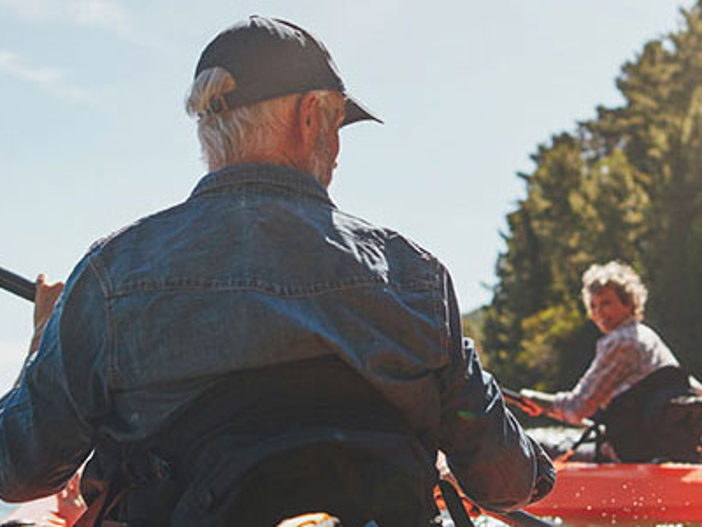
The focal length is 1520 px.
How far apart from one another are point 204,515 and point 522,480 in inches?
29.7

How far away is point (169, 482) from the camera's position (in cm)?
227

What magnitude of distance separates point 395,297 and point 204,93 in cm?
52

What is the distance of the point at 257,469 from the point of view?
7.05 ft

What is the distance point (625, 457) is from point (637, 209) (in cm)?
3414

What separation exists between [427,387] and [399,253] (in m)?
0.22

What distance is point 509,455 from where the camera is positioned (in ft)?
8.73

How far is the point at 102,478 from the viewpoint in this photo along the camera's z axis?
8.34 ft

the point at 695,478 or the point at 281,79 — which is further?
the point at 695,478

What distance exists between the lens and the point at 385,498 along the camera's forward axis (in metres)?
2.24

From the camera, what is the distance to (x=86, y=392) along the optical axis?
2.40m

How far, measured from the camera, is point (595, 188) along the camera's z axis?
4392 centimetres

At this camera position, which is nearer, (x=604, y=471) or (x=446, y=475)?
(x=446, y=475)

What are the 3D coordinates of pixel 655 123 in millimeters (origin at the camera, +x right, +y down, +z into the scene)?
(9245, -4238, 45440)

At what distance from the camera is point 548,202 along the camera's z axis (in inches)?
1864

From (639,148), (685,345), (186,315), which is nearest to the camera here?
(186,315)

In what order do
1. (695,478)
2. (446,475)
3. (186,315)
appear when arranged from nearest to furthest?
1. (186,315)
2. (446,475)
3. (695,478)

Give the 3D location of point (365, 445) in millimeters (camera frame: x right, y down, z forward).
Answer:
(23, 266, 2227)

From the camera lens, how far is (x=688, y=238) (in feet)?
132

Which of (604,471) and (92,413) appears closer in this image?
(92,413)

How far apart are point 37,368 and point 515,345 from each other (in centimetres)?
4685

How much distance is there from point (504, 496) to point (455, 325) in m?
0.42

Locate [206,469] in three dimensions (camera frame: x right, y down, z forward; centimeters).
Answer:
(-20, 30, 221)
